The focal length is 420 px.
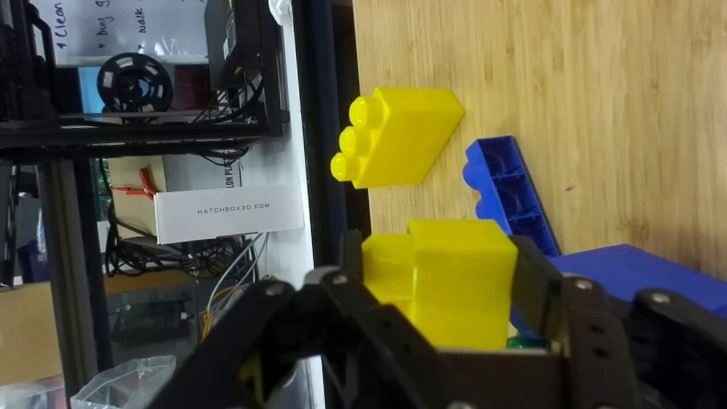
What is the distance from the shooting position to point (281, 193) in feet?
2.20

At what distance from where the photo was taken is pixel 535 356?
0.313ft

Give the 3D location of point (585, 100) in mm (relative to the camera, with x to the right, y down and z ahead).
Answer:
(142, -68, 269)

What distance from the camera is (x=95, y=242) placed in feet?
3.64

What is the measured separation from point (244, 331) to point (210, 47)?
3.294ft

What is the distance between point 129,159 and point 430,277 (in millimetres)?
1068

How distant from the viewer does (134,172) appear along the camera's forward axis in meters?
1.03

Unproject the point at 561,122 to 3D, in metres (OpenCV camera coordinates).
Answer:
(0.136, -0.058, 0.287)

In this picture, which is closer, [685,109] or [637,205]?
[685,109]

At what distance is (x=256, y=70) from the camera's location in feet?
2.47

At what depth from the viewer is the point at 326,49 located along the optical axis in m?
0.68

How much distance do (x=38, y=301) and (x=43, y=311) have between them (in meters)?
0.03

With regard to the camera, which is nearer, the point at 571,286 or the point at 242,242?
the point at 571,286

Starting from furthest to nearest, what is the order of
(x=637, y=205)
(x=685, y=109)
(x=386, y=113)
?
(x=386, y=113) > (x=637, y=205) > (x=685, y=109)

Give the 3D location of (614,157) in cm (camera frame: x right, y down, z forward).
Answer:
(15.4, -3.0, 25.6)

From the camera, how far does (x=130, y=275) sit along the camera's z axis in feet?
4.36

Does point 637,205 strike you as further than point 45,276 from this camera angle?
No

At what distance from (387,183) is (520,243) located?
0.880 ft

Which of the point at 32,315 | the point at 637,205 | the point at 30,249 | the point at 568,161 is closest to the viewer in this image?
the point at 637,205

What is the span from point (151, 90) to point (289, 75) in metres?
0.47

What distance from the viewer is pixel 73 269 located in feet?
3.35

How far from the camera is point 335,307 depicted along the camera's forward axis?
0.11 meters

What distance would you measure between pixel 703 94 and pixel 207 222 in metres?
0.58
